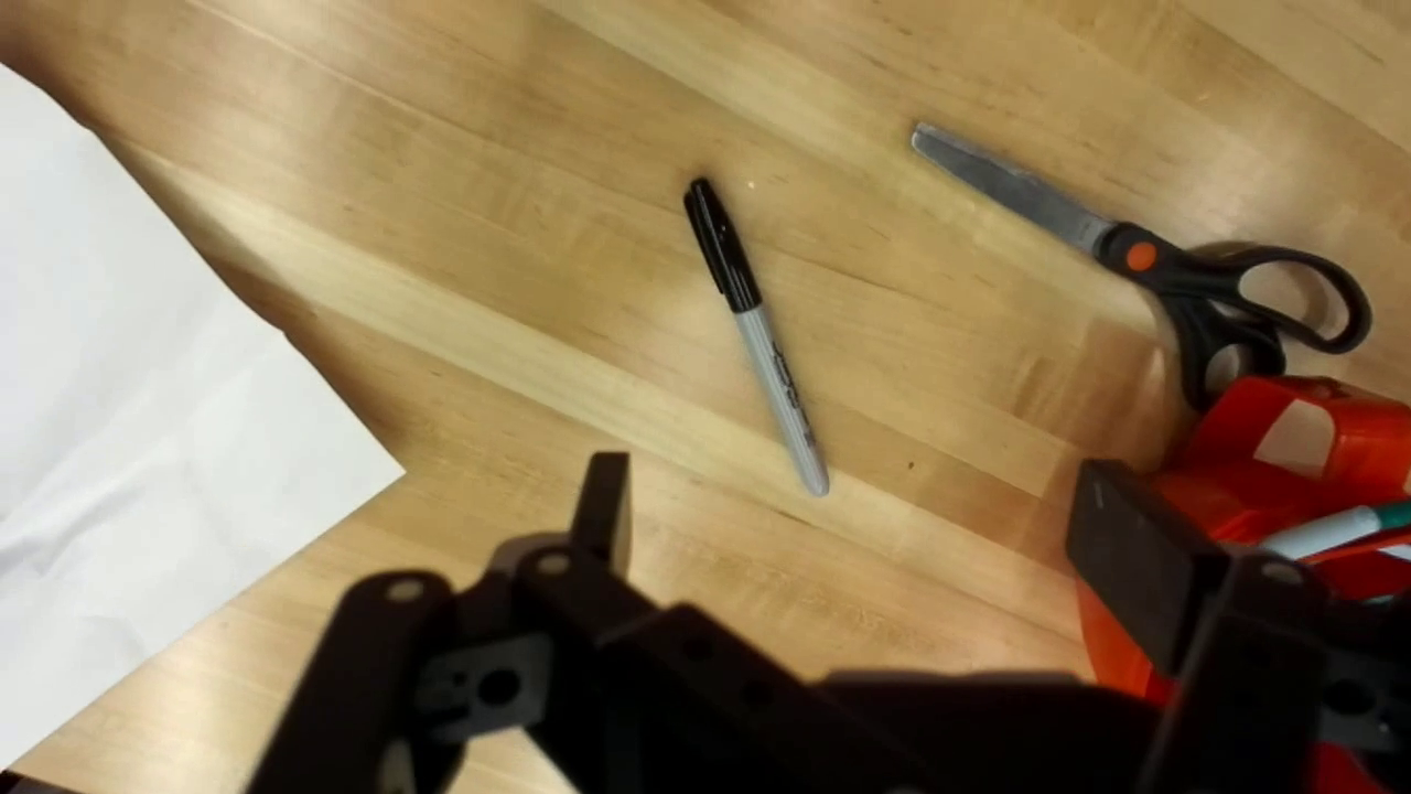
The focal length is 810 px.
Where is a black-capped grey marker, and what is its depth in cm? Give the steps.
Position in the image: (773, 352)
Endpoints: (694, 180), (822, 496)
Span in pixels = √((822 − 694)² + (496 − 180)²) = 341 px
Real span ≈ 13.8 cm
Depth = focal length × real span ÷ span in pixels = 810 × 13.8 ÷ 341 = 32.8 cm
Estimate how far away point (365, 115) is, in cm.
28.6
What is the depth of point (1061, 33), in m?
0.29
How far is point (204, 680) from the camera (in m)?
0.36
